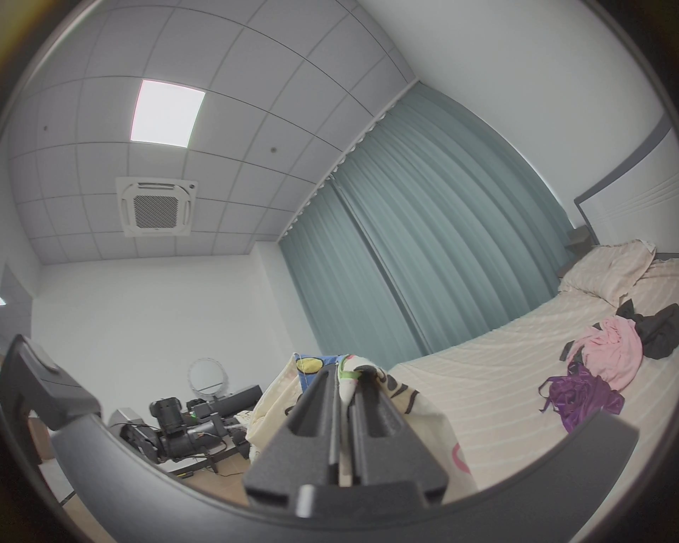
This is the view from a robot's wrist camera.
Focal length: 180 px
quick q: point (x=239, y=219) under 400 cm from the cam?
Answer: yep
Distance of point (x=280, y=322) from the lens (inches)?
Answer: Roughly 104.0 in from the viewpoint.
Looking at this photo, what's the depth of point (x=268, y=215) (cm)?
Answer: 267.7 cm.
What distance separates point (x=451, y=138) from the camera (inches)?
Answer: Close to 53.8 in.
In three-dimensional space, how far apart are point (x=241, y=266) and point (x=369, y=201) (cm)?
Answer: It comes to 245.6 cm.
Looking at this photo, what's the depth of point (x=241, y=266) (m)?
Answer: Roughly 3.057 m.
